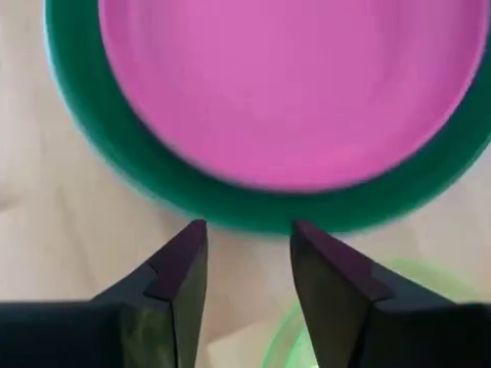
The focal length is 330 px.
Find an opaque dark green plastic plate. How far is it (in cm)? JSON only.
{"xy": [350, 209], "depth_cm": 16.4}
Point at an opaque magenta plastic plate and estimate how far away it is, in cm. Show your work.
Location: (234, 93)
Endpoints: (127, 96), (462, 96)
Span in pixels = 462 - 127 = 335 px
Actual span ~ 16.6 cm
Distance from the camera = focal length * actual span / span in pixels = 330 * 16.6 / 335 = 16.4 cm
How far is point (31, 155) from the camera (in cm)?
19.7
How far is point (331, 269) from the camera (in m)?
0.077
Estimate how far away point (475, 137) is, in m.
0.170
